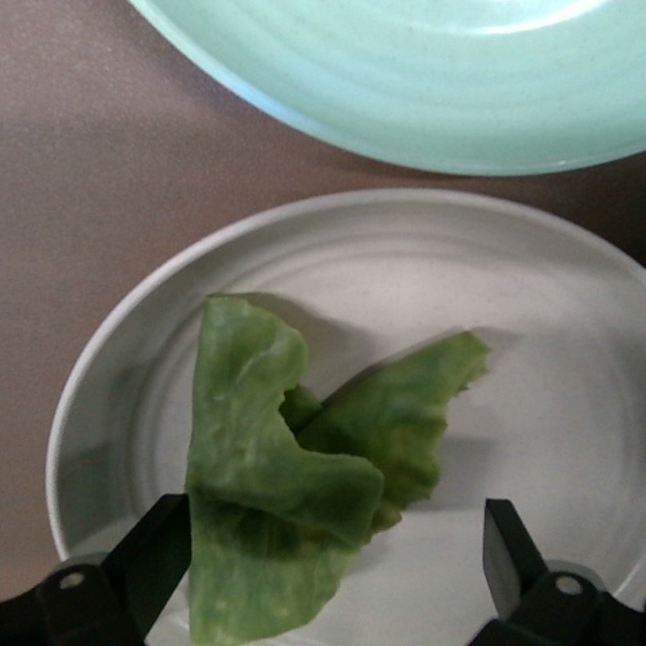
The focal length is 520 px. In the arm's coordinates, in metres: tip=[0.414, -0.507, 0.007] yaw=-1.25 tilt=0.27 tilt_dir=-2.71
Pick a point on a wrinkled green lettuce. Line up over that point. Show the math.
Wrinkled green lettuce: at (295, 477)
Going straight down, the gripper lands at: (337, 526)
Gap right in the image ~ -0.008 m
Gap up in the image ~ 0.040 m
Image right, in the arm's axes = (cos(yaw), sin(yaw)) = (cos(-1.25), sin(-1.25)) = (0.315, -0.949)
Image up, in the arm's axes = (-sin(yaw), cos(yaw)) = (0.949, 0.315)
Move = gap right * image right + gap up * image up = -0.008 * (0.315, -0.949) + 0.040 * (0.949, 0.315) = (0.035, 0.020) m
Target = tip + move = (0.414, -0.507) + (0.035, 0.020) = (0.449, -0.487) m
Distance to move = sqrt(0.035**2 + 0.020**2) = 0.040 m
Already lined up (within 0.02 m)? 0.040 >= 0.02, so no
